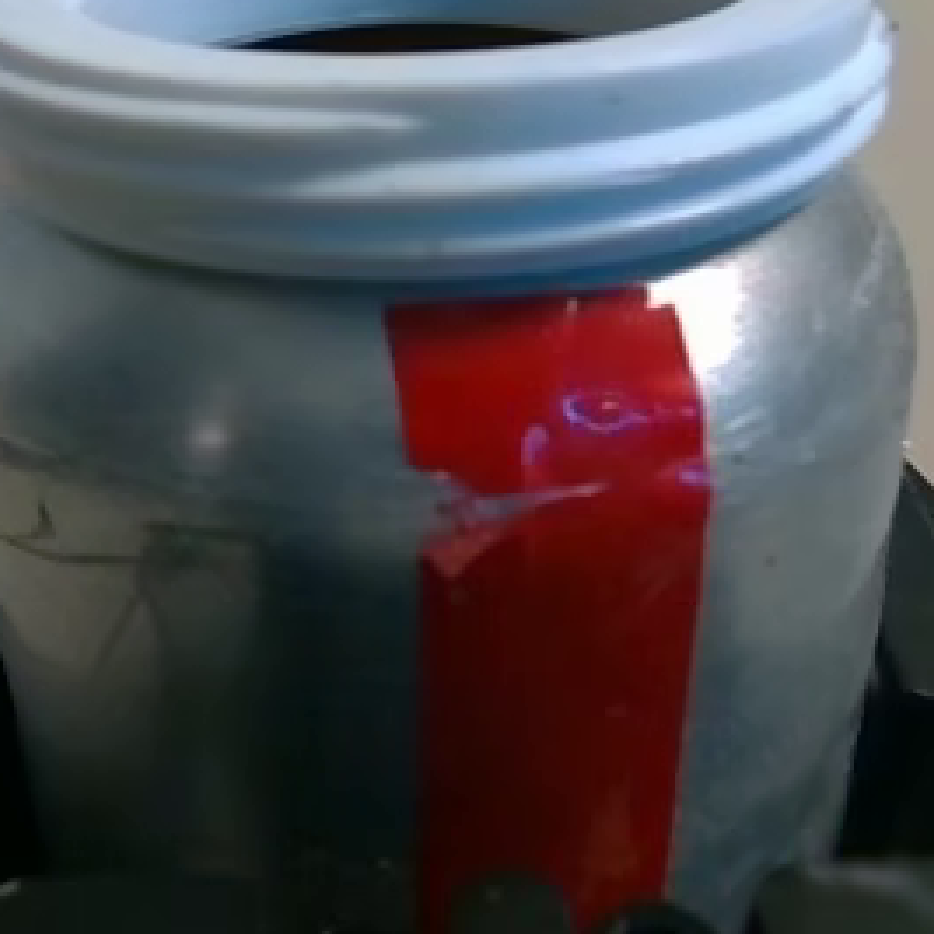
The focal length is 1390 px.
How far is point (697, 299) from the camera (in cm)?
6.7
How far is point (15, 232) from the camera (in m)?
0.073
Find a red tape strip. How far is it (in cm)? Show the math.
Position in the image: (557, 404)
Endpoints: (422, 620), (698, 605)
Apparent size = sqrt((698 - 422)**2 + (620 - 605)**2) = 276 px
Real size ~ 1.4 cm
Distance = focal length * real size / apparent size = 1390 * 1.4 / 276 = 7.1 cm
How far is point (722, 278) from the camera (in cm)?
6.8
